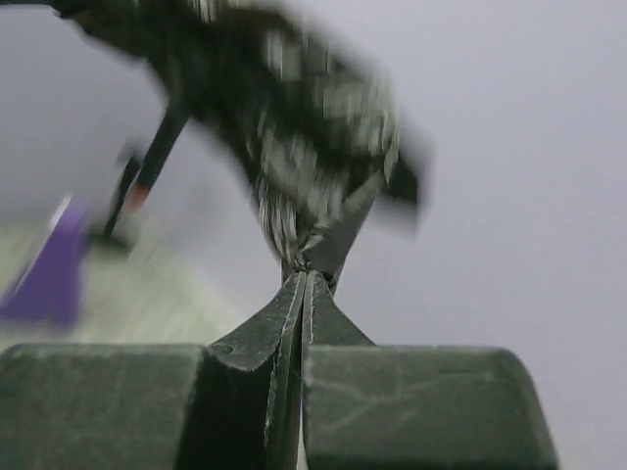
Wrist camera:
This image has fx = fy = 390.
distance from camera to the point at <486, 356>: 0.033 meters
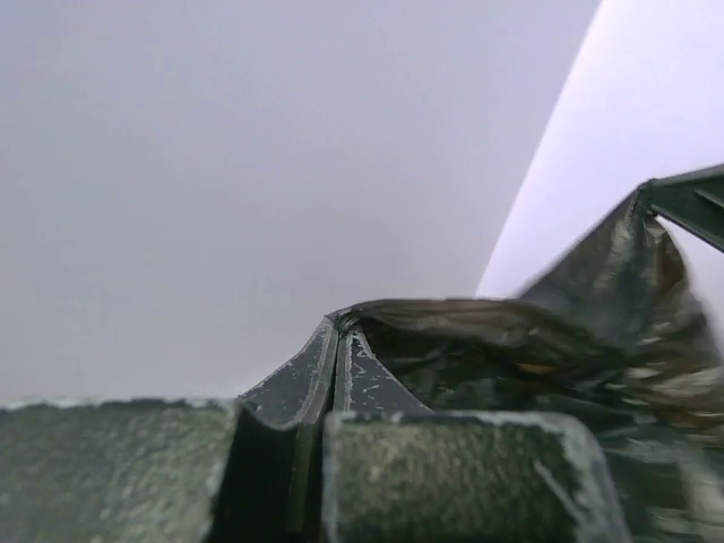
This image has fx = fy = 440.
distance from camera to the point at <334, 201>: 0.608 meters
